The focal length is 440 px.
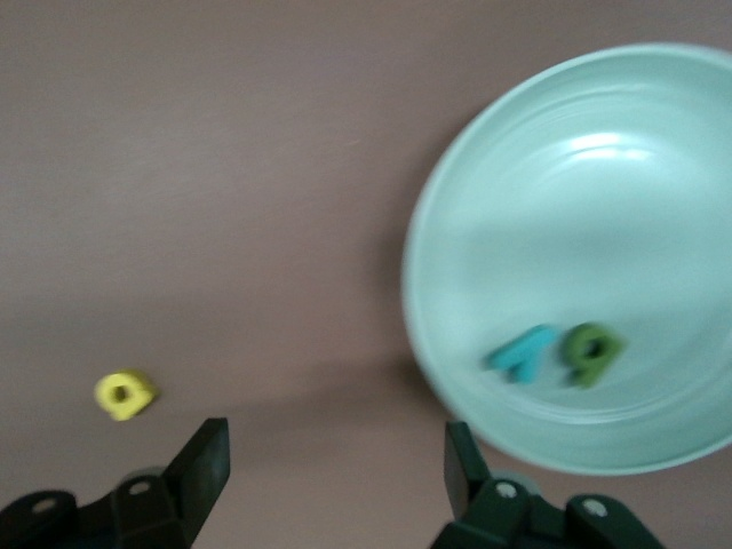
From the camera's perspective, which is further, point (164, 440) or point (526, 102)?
point (164, 440)

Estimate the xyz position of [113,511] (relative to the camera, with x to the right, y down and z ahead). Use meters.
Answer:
(-0.060, 0.055, 0.102)

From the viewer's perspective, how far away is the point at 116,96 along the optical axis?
0.223 m

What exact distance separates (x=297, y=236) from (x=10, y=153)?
0.519 ft

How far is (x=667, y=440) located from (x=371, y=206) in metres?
0.192

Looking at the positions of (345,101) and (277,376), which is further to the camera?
(277,376)

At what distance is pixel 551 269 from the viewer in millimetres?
221

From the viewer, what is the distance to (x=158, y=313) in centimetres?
24.2

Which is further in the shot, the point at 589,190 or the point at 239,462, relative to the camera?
the point at 239,462

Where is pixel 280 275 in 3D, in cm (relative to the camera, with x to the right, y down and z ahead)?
(-4.7, -0.1, 23.5)

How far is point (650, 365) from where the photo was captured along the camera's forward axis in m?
0.228

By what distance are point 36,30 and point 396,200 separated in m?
0.200

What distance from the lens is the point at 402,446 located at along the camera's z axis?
0.249m

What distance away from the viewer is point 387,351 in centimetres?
24.0

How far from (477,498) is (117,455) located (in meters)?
0.238

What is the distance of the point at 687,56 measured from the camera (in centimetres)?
18.3

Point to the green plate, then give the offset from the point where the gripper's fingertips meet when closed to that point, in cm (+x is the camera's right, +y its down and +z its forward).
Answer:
(641, 206), offset (14.3, -9.4, 5.0)

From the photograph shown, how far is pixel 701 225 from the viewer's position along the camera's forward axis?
213 mm
